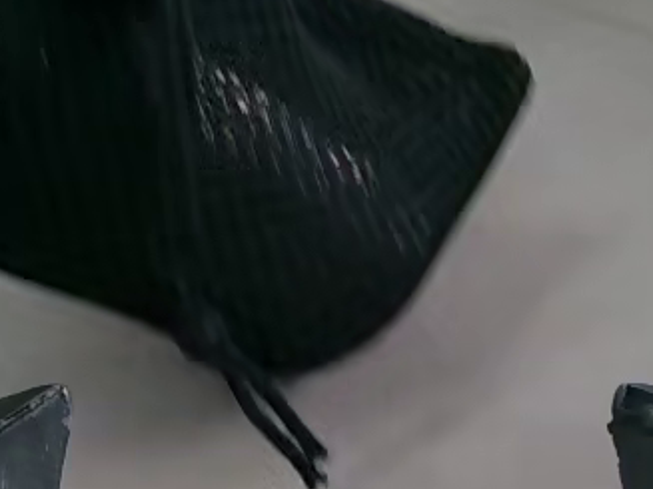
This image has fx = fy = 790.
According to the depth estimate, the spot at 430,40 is 182 mm from the camera.
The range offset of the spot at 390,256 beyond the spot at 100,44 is 29 mm.
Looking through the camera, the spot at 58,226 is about 122 mm away.
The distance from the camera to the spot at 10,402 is 86 mm.
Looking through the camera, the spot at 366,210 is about 146 mm away.
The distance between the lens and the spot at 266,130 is 136 mm.
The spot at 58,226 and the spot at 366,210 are 55 mm apart.
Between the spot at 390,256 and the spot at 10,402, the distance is 79 mm.
